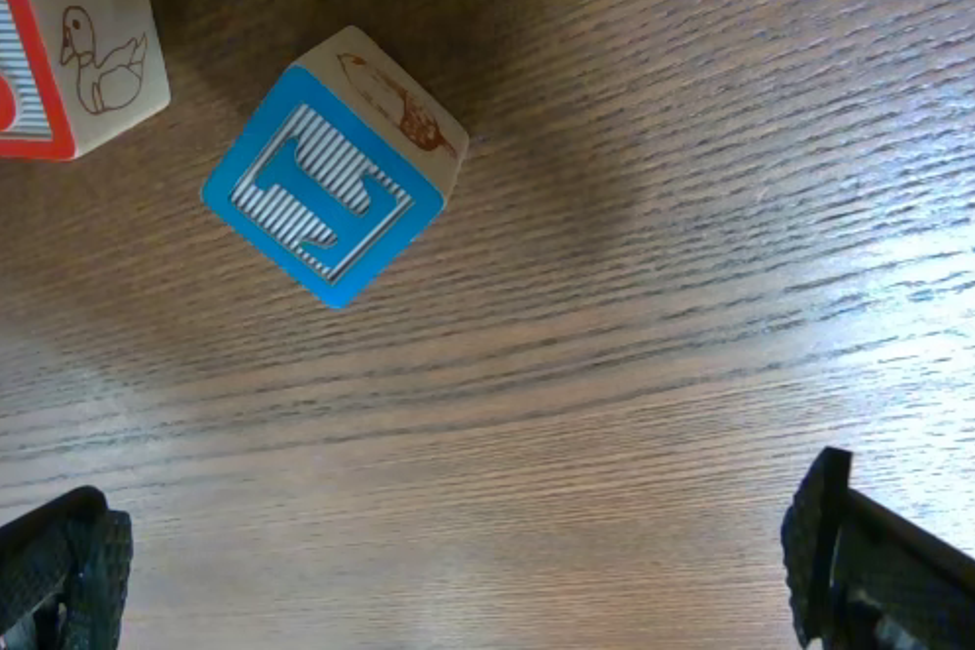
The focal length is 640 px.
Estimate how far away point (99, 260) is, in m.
0.154
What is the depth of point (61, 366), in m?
0.177
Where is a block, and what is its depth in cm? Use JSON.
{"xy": [328, 185], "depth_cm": 9.7}
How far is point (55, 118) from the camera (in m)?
0.100
